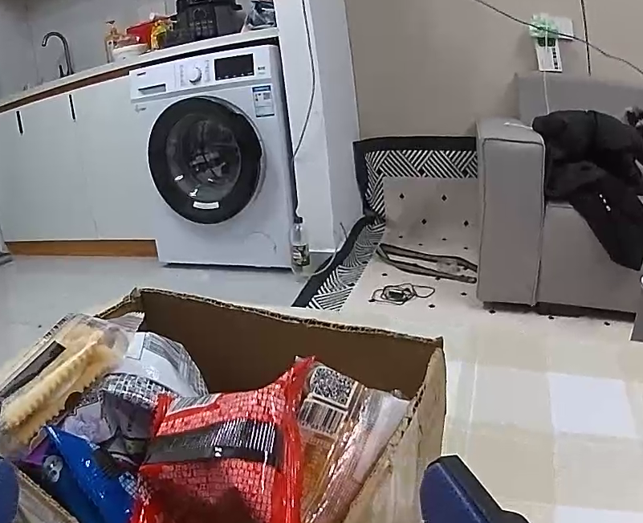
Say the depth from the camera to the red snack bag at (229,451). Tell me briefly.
Depth: 14.1 cm.
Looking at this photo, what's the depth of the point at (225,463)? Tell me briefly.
Approximately 13.7 cm.
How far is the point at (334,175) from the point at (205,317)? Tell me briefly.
About 192.9 cm.
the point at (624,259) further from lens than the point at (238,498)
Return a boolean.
True
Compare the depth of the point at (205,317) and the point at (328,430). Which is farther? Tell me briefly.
The point at (205,317), it's more distant.
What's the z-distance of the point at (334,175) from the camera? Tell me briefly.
That's 217.1 cm.
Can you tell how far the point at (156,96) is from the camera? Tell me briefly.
It's 215.9 cm away.
